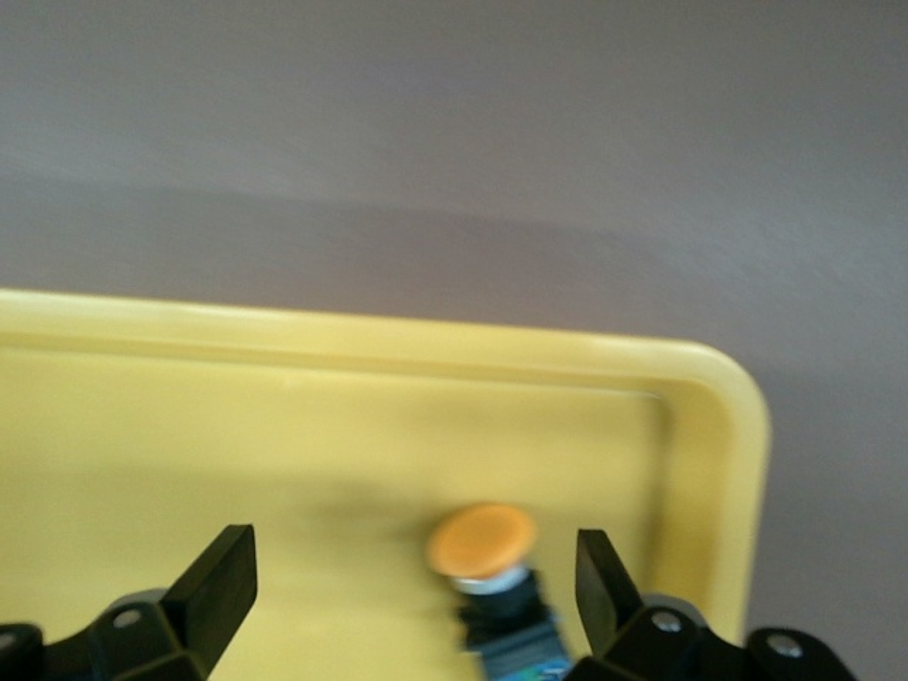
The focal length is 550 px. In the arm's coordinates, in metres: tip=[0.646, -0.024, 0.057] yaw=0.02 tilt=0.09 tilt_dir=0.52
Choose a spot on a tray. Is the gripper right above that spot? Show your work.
Tray: pixel (214, 441)
Going straight down, the gripper lands at: (418, 480)
Offset right in the picture ≈ -0.079 m
Offset up in the picture ≈ 0.019 m
Picture right, in the arm's axes = (cos(yaw), sin(yaw)) = (cos(0.02), sin(0.02)) = (1.000, 0.020)
Picture up, in the arm's axes = (-sin(yaw), cos(yaw)) = (-0.020, 1.000)
Move = offset right · picture right + offset up · picture up = -0.079 · (1.000, 0.020) + 0.019 · (-0.020, 1.000) = (-0.079, 0.017) m
New position = tip + move = (0.646, -0.024) + (-0.079, 0.017) = (0.567, -0.007) m
Distance to move = √((-0.079)² + 0.017²) = 0.081 m
Lined up (within 0.02 m)? 0.081 ≥ 0.02, so no
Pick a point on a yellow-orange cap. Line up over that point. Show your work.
Yellow-orange cap: pixel (485, 542)
Going straight down, the gripper lands at: (418, 480)
Offset right in the picture ≈ 0.024 m
Offset up in the picture ≈ -0.017 m
Picture right, in the arm's axes = (cos(yaw), sin(yaw)) = (cos(0.02), sin(0.02)) = (1.000, 0.020)
Picture up, in the arm's axes = (-sin(yaw), cos(yaw)) = (-0.020, 1.000)
Move = offset right · picture right + offset up · picture up = 0.024 · (1.000, 0.020) + (-0.017) · (-0.020, 1.000) = (0.024, -0.017) m
New position = tip + move = (0.646, -0.024) + (0.024, -0.017) = (0.670, -0.041) m
Distance to move = √(0.024² + (-0.017)²) = 0.029 m
Lined up before moving (within 0.02 m)? 0.029 ≥ 0.02, so no
